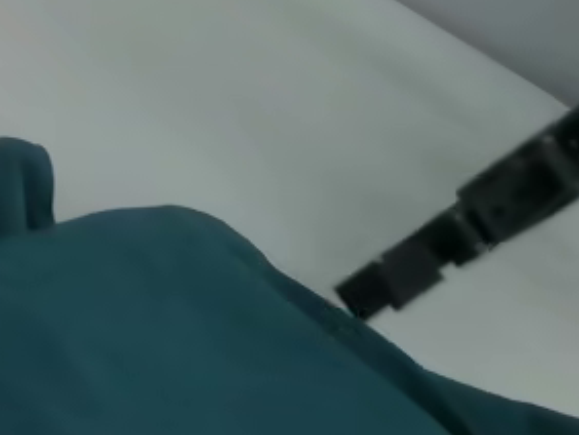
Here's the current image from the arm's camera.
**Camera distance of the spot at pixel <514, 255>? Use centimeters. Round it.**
61 cm

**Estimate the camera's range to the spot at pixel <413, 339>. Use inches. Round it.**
20 in

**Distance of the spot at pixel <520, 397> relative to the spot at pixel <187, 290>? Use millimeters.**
148 mm

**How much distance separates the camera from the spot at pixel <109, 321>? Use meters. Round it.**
0.43 m

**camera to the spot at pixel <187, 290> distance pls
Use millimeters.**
462 mm

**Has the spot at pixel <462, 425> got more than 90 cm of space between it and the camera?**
No

